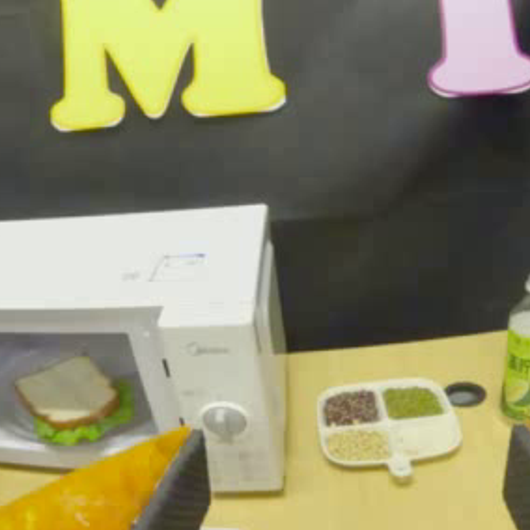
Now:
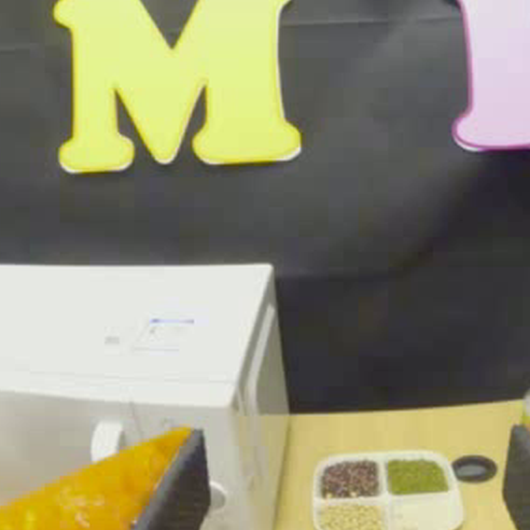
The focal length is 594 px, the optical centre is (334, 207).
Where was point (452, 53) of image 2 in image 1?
[426, 8]
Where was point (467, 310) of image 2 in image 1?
[446, 250]
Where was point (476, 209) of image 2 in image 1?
[452, 152]
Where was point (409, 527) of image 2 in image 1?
[412, 448]
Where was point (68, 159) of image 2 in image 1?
[59, 118]
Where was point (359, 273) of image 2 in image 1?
[345, 215]
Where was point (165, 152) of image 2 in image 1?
[155, 107]
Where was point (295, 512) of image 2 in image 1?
[304, 443]
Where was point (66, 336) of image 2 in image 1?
[83, 277]
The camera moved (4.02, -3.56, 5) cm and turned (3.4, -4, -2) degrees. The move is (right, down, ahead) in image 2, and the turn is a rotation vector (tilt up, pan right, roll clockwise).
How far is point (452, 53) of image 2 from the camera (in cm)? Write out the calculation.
Match in image 1: (426, 8)
Lens distortion: too large to triangulate
Depth by eye ~ 78.6 cm
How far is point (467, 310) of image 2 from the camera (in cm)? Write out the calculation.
Match in image 1: (446, 250)
Lens distortion: too large to triangulate
Depth by eye ~ 86.0 cm
